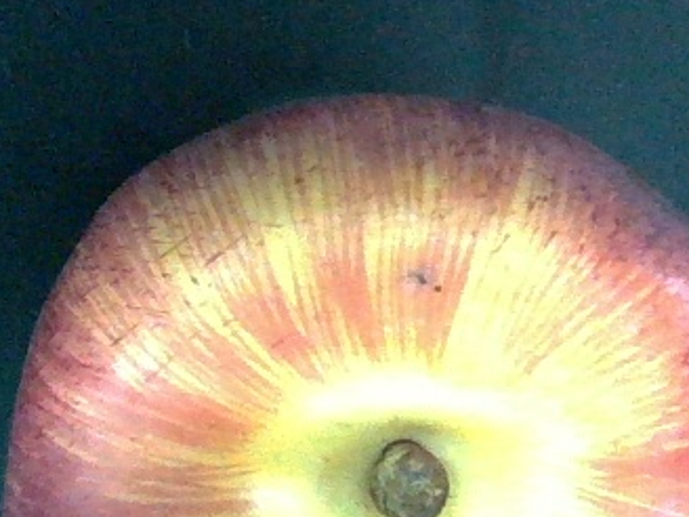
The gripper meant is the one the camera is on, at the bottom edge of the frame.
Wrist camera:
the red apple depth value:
7 cm
